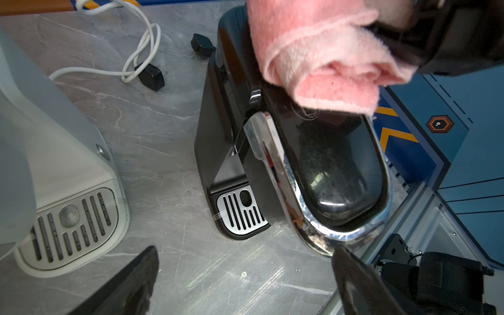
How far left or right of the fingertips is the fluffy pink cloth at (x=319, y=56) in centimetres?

Right by 3.7 cm

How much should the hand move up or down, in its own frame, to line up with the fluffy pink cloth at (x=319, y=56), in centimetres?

Up by 8.9 cm

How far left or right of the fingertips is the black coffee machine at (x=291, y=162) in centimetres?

Right by 2.8 cm

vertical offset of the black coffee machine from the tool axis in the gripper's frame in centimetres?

Up by 3.5 cm

